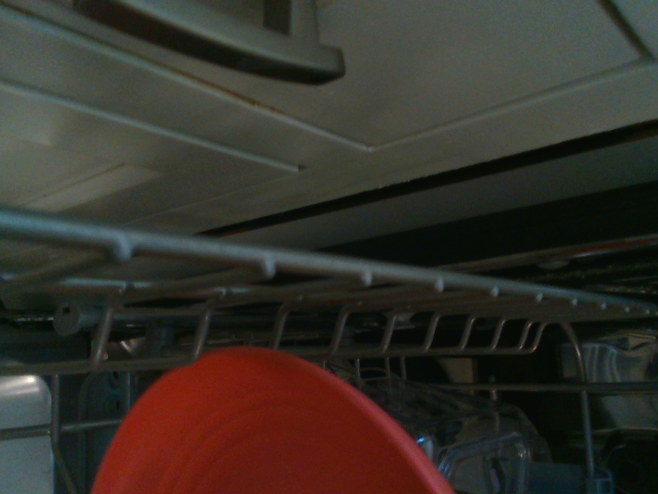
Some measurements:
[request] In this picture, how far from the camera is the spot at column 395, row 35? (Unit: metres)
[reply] About 0.203 metres.
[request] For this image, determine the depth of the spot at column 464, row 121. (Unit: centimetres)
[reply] About 28.1 centimetres.
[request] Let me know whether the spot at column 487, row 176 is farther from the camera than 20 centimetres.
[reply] Yep.
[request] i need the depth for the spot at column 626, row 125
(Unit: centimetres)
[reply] About 29.3 centimetres.
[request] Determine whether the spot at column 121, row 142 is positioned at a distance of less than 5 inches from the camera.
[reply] Nope.
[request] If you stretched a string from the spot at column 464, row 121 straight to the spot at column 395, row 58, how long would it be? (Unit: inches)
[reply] About 2.9 inches.
